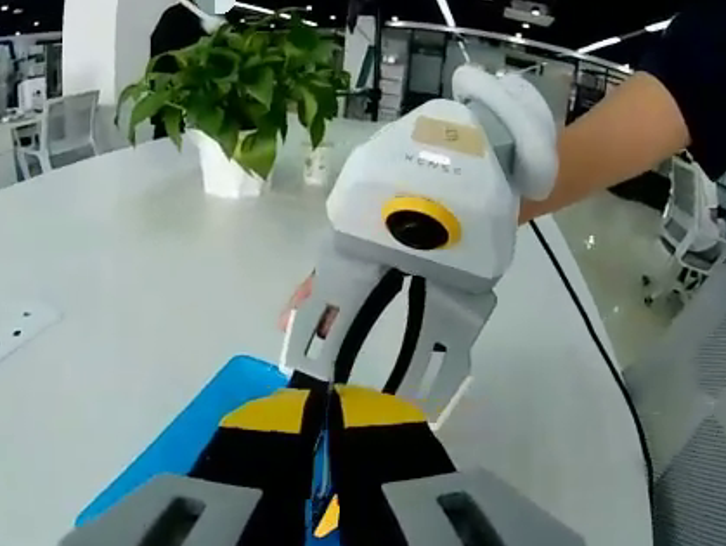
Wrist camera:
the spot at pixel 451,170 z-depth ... 11 cm.
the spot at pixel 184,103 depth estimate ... 46 cm.
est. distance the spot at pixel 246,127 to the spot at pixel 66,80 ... 337 cm.
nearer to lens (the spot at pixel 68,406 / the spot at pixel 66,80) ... The spot at pixel 68,406.
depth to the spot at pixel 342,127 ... 142 cm.
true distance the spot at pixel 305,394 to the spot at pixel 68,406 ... 24 cm.
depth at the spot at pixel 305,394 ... 11 cm.
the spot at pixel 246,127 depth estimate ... 51 cm.
